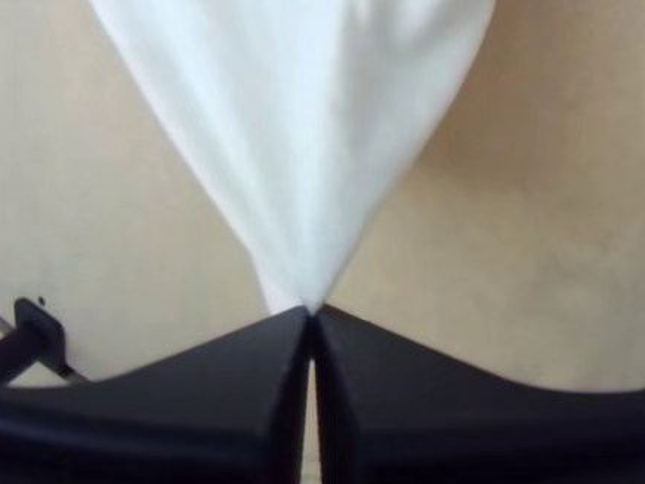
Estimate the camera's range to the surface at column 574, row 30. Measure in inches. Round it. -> 6 inches
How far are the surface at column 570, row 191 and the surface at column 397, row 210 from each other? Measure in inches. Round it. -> 3 inches
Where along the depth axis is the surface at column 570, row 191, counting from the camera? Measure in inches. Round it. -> 7 inches
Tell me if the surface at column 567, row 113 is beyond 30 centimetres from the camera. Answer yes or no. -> no
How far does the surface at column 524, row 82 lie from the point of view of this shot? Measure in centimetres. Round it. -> 17 centimetres
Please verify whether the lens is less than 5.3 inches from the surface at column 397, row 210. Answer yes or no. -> no
